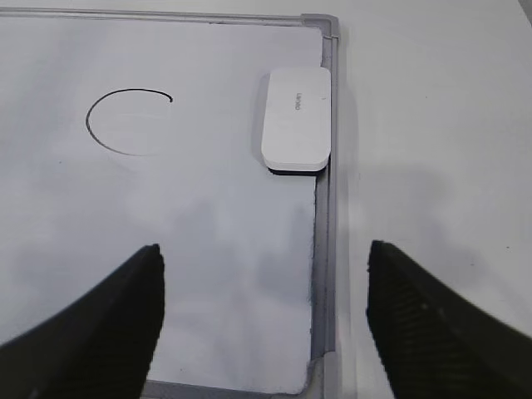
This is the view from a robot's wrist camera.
The true width of the white eraser is 0.064 meters.
The direct distance between the white eraser located at <296, 132> and the black curved marker stroke located at <87, 118> works out to 0.220 meters.
